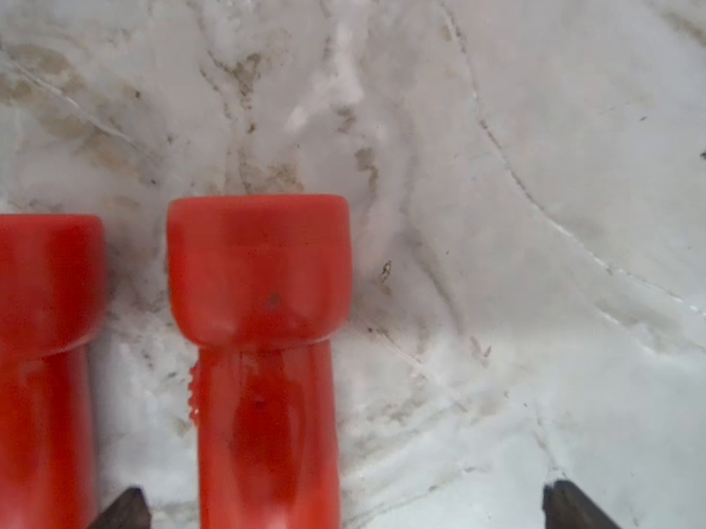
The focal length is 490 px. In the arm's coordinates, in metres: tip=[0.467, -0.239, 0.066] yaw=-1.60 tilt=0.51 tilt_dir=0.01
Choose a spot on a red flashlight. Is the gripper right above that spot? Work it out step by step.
Red flashlight: at (265, 385)
Spot straight below the gripper: (350, 421)
Gap right in the picture ≈ -0.020 m
Gap up in the picture ≈ 0.018 m
Picture right, in the arm's axes = (cos(yaw), sin(yaw)) = (cos(-1.60), sin(-1.60)) = (-0.029, -1.000)
Picture up, in the arm's axes = (-sin(yaw), cos(yaw)) = (1.000, -0.029)
Move = gap right × picture right + gap up × picture up = -0.020 × (-0.029, -1.000) + 0.018 × (1.000, -0.029) = (0.019, 0.019) m
Target = tip + move = (0.467, -0.239) + (0.019, 0.019) = (0.486, -0.220) m
Length of the move = √(0.019² + 0.019²) = 0.027 m
Lined up (within 0.02 m)? 0.027 ≥ 0.02, so no
